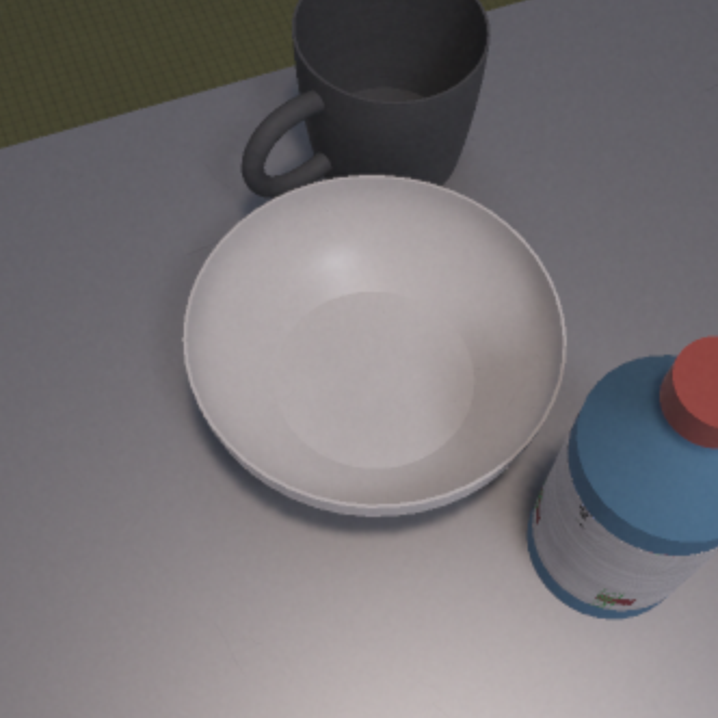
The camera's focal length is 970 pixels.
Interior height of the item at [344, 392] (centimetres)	4.1 centimetres
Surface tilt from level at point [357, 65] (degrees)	83°
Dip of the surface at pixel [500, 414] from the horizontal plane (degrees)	35°
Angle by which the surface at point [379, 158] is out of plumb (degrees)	5°
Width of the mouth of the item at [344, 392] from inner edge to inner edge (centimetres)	15.1 centimetres
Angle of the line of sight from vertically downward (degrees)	29°
